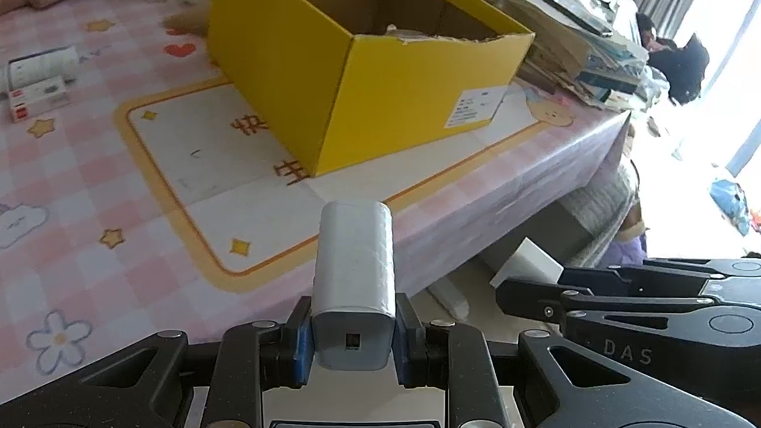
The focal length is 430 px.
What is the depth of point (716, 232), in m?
2.032
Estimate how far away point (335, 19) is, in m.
0.493
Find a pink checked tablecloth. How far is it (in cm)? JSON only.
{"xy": [9, 177], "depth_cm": 24.1}
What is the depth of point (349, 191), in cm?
32.6
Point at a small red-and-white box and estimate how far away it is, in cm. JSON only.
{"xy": [37, 96], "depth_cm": 28.7}
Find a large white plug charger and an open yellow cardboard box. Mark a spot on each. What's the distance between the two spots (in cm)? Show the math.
Large white plug charger: at (355, 281), depth ≈ 12.5 cm
Open yellow cardboard box: at (355, 56), depth ≈ 25.7 cm
Offset in the image plane ≈ 11.2 cm
Depth offset = 25.7 - 12.5 = 13.2 cm
Total distance = sqrt(offset in the image plane^2 + depth offset^2) = sqrt(11.2^2 + 13.2^2) = 17.3 cm
